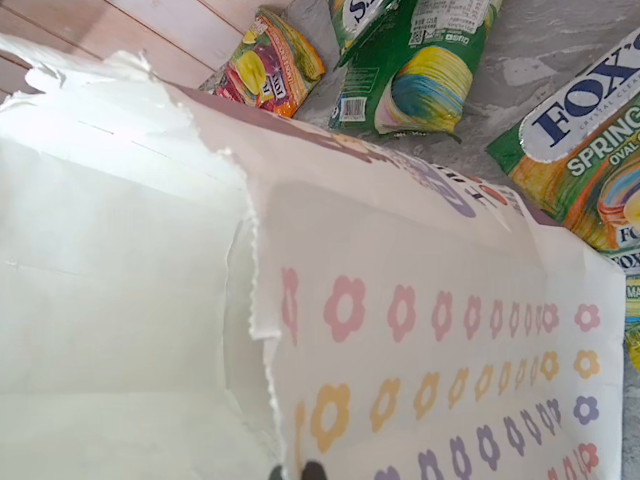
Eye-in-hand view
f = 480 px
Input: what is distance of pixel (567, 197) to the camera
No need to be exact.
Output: about 11 inches
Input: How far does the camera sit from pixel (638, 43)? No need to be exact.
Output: about 10 inches
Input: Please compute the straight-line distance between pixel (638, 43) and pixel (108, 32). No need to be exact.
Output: about 19 inches
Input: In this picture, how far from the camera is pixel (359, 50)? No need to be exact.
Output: about 16 inches
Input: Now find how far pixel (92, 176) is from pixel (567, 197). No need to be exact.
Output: about 10 inches
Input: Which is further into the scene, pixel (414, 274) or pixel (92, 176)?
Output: pixel (92, 176)
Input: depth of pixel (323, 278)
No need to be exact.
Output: about 4 inches
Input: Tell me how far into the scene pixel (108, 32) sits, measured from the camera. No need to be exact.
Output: about 20 inches
